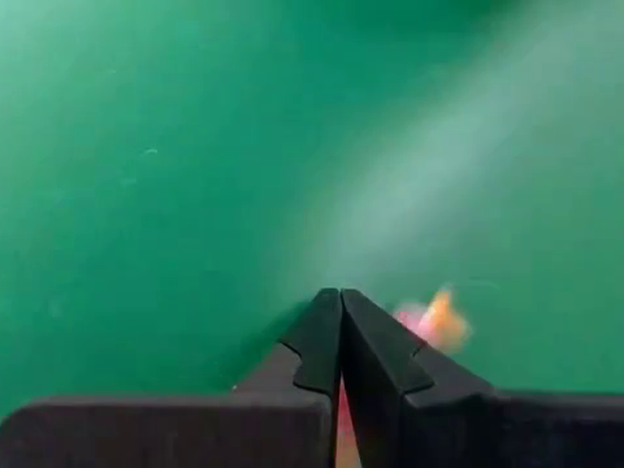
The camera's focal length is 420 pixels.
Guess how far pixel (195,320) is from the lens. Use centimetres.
10.7

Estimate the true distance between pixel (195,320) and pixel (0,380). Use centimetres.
4.7

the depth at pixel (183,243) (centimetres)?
10.9

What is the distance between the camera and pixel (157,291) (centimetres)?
10.6

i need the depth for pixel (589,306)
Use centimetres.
12.4

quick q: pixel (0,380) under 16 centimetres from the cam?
Yes.

